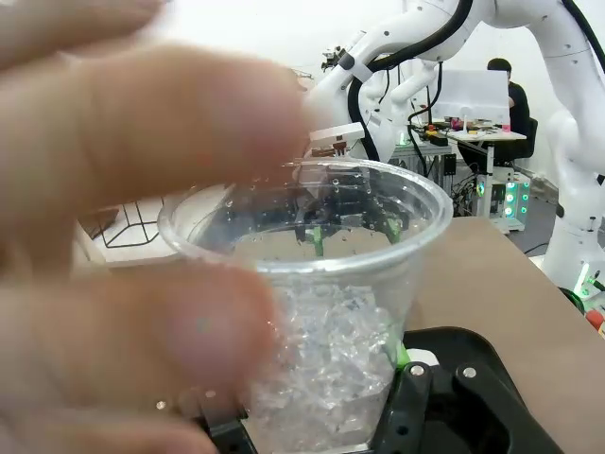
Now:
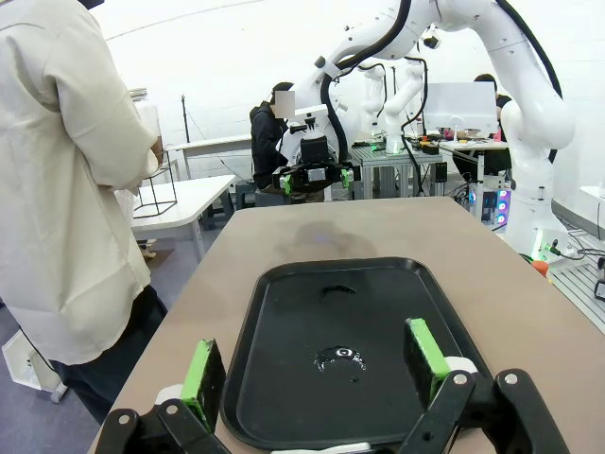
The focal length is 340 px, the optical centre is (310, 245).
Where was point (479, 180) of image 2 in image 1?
[489, 172]
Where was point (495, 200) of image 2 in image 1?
[504, 193]
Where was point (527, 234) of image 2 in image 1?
[571, 267]
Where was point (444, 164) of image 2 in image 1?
[453, 156]
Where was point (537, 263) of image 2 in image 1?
[591, 314]
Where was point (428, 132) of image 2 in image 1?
[434, 120]
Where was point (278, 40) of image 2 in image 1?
[272, 23]
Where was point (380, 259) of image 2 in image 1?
[431, 331]
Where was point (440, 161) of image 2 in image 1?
[448, 153]
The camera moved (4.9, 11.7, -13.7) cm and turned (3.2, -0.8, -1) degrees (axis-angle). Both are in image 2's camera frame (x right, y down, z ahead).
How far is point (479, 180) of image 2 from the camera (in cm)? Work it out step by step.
Same point in image 1: (489, 172)
Lens distortion: too large to triangulate
Depth ≈ 241.7 cm
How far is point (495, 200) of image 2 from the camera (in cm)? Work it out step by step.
Same point in image 1: (504, 193)
Lens distortion: too large to triangulate
Depth ≈ 256.6 cm
